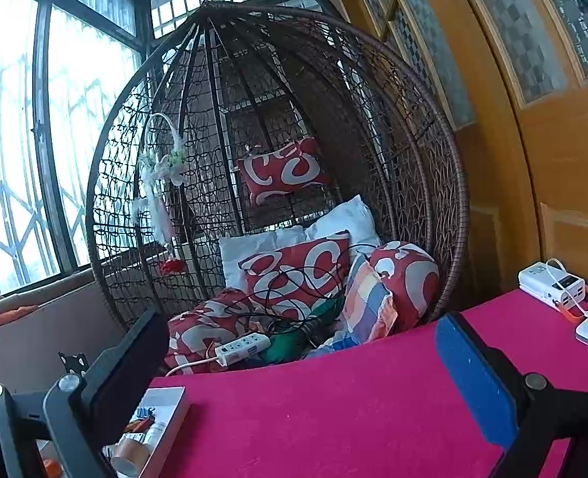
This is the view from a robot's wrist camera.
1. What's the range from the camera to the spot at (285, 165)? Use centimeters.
115.1
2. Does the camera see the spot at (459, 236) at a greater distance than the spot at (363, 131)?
no
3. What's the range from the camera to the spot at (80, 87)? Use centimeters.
119.1
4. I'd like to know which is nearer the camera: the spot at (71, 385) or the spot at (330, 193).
spot at (71, 385)
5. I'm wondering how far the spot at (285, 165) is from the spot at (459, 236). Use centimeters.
70.9
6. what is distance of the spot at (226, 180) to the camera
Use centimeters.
123.6
